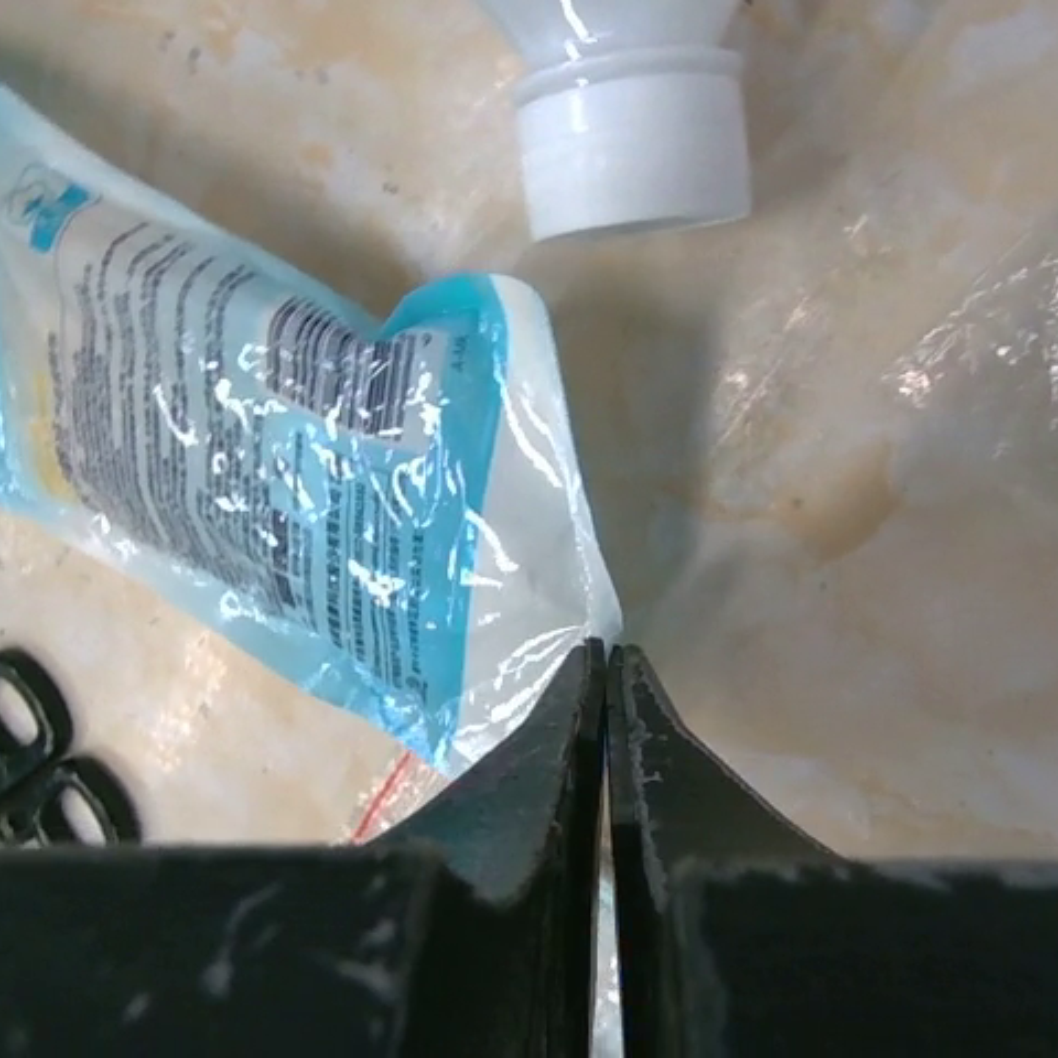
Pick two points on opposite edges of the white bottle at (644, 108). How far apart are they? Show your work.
Real size ≈ 2.7 cm
Opposite edges: (518, 119), (742, 100)
Size in the image = sqrt((742 - 518)^2 + (119 - 100)^2) = 225 px
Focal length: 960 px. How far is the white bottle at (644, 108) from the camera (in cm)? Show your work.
Depth = focal length * real size / size in the image = 960 * 2.7 / 225 = 11.5 cm
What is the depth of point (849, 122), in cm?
13.2
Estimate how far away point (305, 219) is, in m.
0.169
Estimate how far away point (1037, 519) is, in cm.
13.6
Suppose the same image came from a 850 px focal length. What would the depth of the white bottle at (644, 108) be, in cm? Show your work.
Depth = focal length * real size / size in the image = 850 * 2.7 / 225 = 10.2 cm
